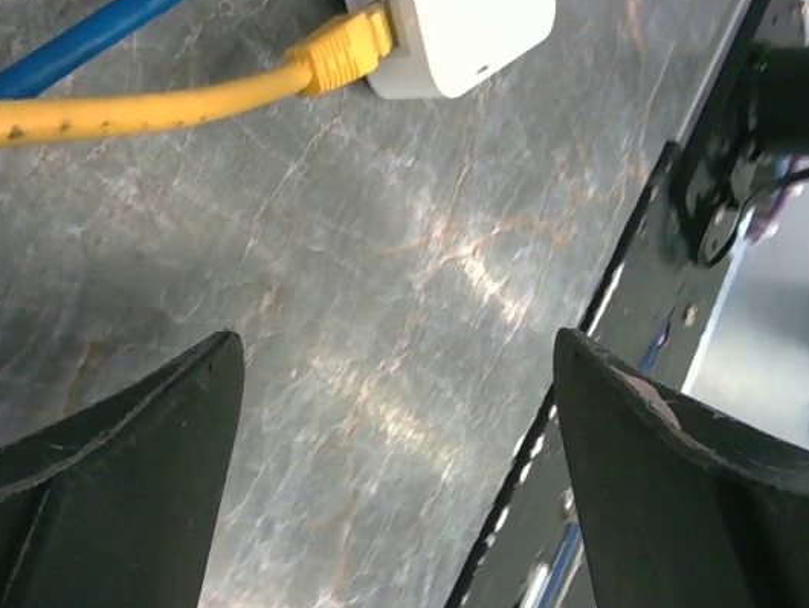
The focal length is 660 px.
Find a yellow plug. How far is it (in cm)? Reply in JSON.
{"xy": [345, 48], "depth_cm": 14.7}
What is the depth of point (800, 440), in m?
0.619
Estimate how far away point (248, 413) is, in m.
0.171
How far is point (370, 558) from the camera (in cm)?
21.3
